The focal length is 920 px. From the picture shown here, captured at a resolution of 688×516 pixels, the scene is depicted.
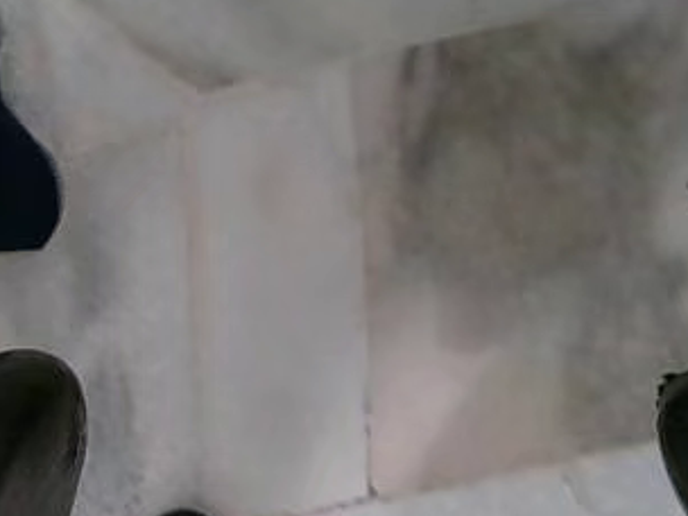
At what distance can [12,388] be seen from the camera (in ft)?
0.287

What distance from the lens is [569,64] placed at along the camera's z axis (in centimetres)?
69.0

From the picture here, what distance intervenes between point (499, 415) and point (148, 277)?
268 mm

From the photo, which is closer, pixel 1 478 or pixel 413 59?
pixel 1 478

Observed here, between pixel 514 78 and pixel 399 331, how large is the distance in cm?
20.2

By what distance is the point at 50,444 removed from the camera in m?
0.087

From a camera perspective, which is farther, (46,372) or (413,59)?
(413,59)

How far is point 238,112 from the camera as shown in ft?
2.196

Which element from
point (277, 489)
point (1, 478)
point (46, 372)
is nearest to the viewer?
point (1, 478)

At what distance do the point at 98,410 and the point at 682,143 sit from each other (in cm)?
45.9

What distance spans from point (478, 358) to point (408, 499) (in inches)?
4.36

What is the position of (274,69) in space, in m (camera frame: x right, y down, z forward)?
(-0.052, -0.138, 0.676)

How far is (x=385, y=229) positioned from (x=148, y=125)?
0.621 ft

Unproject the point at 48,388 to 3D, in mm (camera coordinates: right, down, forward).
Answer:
(-31, 14, 92)

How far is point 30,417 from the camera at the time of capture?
84 millimetres

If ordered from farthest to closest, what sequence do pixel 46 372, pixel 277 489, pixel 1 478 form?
pixel 277 489 > pixel 46 372 > pixel 1 478

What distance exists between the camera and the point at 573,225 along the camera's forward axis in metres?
0.675

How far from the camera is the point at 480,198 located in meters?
0.673

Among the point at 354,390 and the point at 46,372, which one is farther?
the point at 354,390

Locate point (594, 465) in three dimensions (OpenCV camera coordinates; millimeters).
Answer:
(172, 145, 653)

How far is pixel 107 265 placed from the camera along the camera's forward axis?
647 mm

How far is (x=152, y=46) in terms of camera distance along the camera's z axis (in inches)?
26.44

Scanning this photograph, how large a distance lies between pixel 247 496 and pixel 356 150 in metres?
0.260
